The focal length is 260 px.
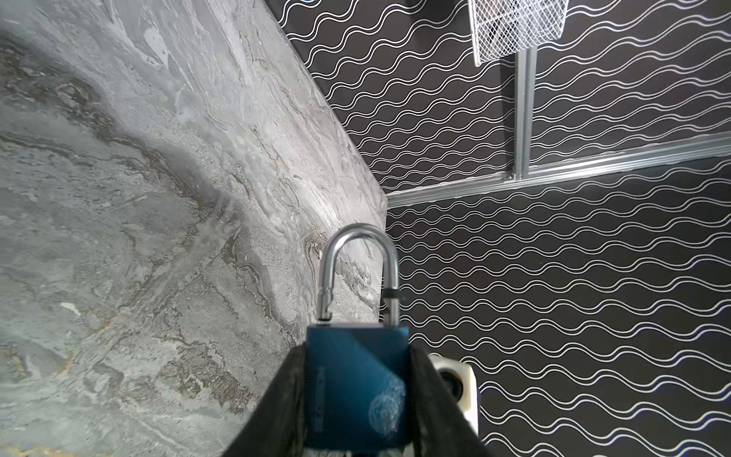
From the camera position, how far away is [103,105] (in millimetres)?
226

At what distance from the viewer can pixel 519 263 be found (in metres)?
0.64

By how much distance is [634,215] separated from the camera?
0.57 meters

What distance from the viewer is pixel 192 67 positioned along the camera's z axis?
0.30m

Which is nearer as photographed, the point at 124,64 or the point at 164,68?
the point at 124,64

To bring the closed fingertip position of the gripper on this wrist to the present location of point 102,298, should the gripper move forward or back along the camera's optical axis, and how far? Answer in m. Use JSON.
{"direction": "forward", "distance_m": 0.116}

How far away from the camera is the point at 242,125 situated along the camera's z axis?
0.36 m

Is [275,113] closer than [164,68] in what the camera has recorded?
No

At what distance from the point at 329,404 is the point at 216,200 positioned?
0.29m

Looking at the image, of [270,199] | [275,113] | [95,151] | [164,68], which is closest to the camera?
[95,151]

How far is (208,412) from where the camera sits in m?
0.27

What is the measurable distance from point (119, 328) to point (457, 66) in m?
0.64

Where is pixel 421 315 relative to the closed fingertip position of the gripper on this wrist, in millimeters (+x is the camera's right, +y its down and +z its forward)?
(167, 206, 593)

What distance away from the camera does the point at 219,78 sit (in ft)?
1.10

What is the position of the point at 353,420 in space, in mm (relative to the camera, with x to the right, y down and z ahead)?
(-2, 61, 81)

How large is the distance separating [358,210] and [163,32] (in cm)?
46.7

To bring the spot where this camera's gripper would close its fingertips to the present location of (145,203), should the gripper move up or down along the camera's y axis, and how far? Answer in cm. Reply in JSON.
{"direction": "up", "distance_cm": 6.0}

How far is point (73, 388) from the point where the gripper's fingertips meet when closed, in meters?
0.24

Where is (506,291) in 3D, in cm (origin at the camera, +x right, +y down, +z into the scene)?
(35.6, 17.6, 62.0)

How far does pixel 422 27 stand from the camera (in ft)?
1.57

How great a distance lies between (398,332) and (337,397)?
0.089 feet

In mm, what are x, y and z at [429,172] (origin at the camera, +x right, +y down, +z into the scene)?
(217, -119, 789)

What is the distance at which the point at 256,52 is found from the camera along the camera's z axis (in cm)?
39.9

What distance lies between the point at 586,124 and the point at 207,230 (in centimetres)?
78.5

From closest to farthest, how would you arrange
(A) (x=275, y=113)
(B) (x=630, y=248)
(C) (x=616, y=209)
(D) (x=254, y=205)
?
(D) (x=254, y=205)
(A) (x=275, y=113)
(B) (x=630, y=248)
(C) (x=616, y=209)

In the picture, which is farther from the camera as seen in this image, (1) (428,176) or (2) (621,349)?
(1) (428,176)

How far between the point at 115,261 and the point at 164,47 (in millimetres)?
215
